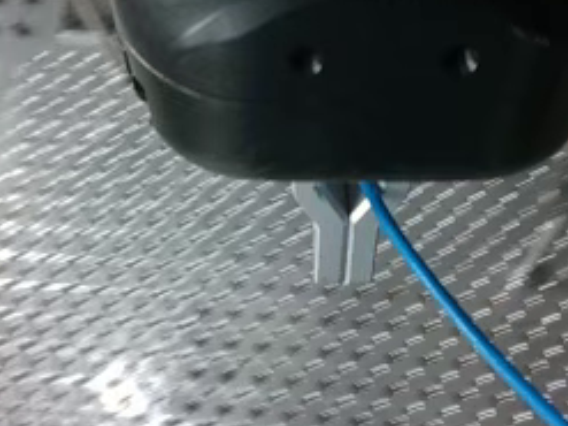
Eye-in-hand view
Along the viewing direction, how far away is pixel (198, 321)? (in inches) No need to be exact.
17 in.
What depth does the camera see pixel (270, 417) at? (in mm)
412 mm.
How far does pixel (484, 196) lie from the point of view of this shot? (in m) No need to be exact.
0.46 m.
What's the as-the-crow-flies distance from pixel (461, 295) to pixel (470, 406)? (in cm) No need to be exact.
7 cm.
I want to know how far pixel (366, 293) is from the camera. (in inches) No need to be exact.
17 in.
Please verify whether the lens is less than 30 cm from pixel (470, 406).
No.
